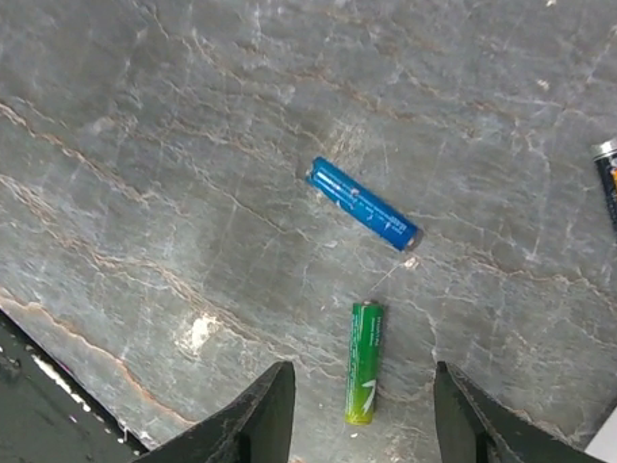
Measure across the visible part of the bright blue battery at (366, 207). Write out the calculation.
Physical size ~ 4.4 cm
Edges: (311, 166), (415, 243)
Apparent size = sqrt((415 - 311)**2 + (243 - 166)**2) = 129 px
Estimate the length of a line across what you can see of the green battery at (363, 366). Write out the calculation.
Physical size ~ 4.4 cm
Edges: (359, 424), (368, 300)
Apparent size = sqrt((368 - 359)**2 + (424 - 300)**2) = 124 px
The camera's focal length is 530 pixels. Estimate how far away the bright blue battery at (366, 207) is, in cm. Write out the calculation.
Distance = focal length * physical size / apparent size = 530 * 4.4 / 129 = 18.1 cm
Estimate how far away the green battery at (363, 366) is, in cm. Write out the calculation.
Distance = focal length * physical size / apparent size = 530 * 4.4 / 124 = 18.8 cm
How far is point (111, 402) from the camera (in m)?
0.209
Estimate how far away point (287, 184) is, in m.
0.190
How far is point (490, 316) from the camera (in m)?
0.185
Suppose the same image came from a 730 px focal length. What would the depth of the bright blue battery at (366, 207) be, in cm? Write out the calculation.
Distance = focal length * physical size / apparent size = 730 * 4.4 / 129 = 24.9 cm
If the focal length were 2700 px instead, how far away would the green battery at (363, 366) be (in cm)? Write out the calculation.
Distance = focal length * physical size / apparent size = 2700 * 4.4 / 124 = 95.8 cm
